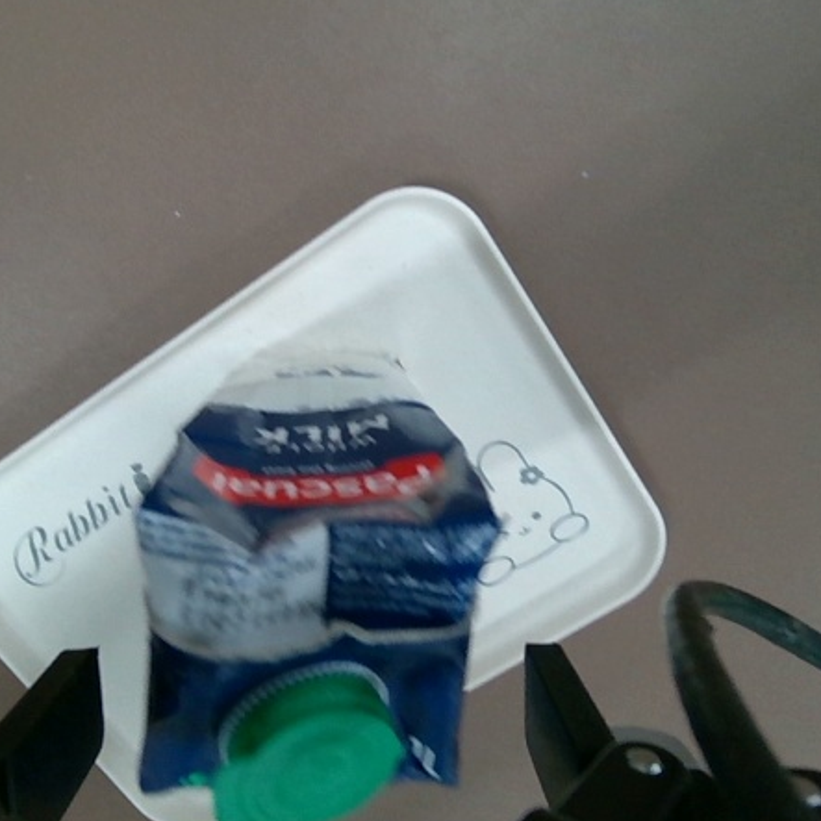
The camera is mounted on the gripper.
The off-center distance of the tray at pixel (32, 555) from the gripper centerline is 15 cm to the left.
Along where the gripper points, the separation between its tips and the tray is 18 cm.
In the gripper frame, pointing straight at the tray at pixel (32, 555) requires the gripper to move down.
